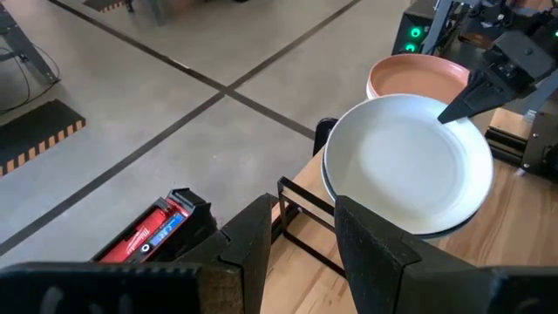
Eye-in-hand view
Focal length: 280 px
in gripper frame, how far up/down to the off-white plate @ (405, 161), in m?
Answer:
down: 0.079
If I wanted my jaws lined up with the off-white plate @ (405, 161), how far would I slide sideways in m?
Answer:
right: 0.160
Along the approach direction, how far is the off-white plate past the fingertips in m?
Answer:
0.265
